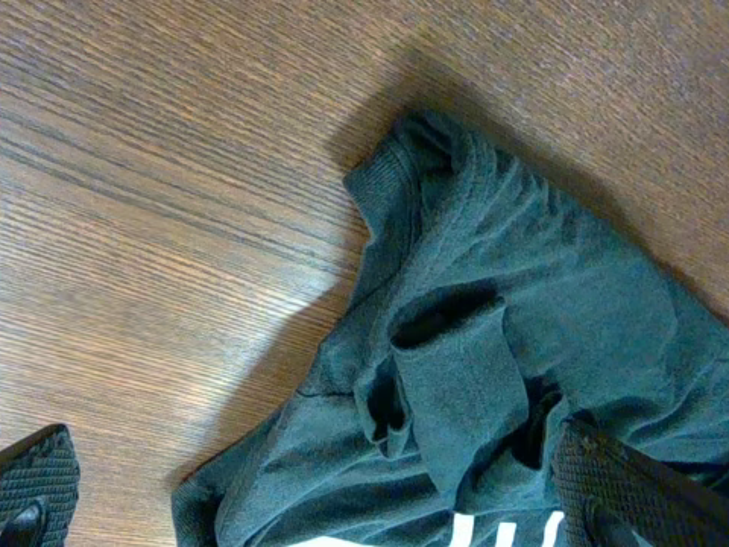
Seen from the camera, pixel x=517, y=32 lies at a depth of 173 mm.
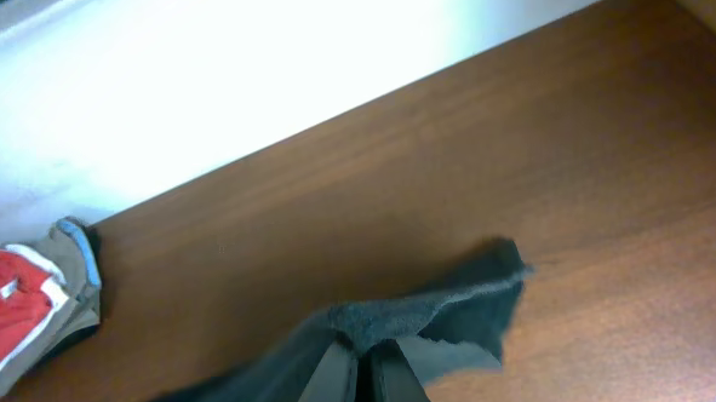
Seen from the camera, pixel x=425, y=250 lies at a depth of 597 mm.
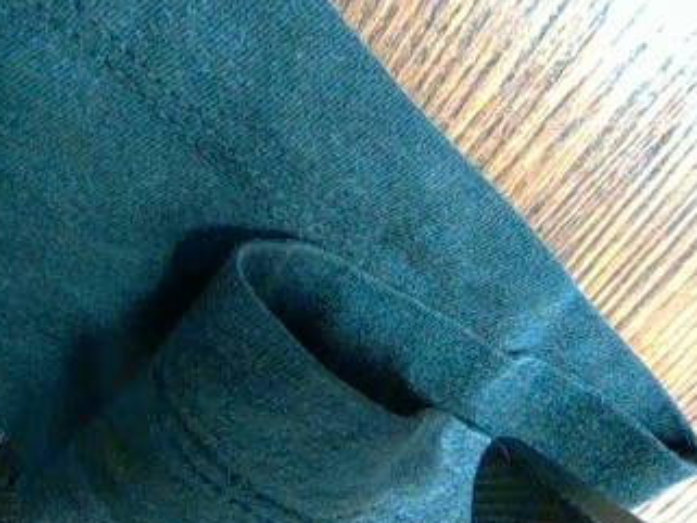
Seen from the camera, pixel x=585, y=294 lies at a depth of 113 mm.
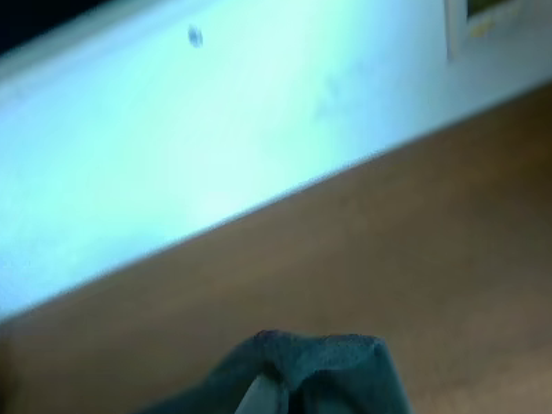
Seen from the camera, pixel x=182, y=253 lies at a depth of 824 mm.
